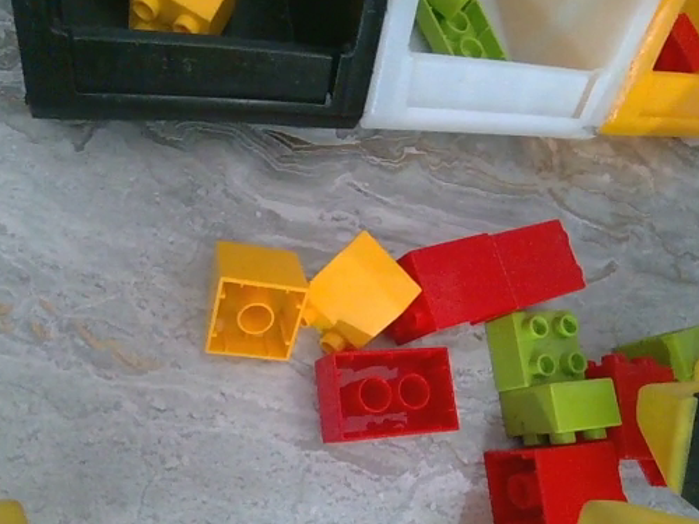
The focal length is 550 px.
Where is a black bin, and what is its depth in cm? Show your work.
Location: (291, 60)
Endpoints: (21, 58), (373, 58)
Size in pixels = 373 - 21 = 352 px
True size ≈ 11.9 cm
Depth = focal length · true size / size in pixels = 550 · 11.9 / 352 = 18.6 cm
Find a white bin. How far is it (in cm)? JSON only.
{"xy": [571, 42], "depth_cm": 25.1}
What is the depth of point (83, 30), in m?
0.171
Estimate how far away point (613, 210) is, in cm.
28.7
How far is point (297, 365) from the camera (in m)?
0.216
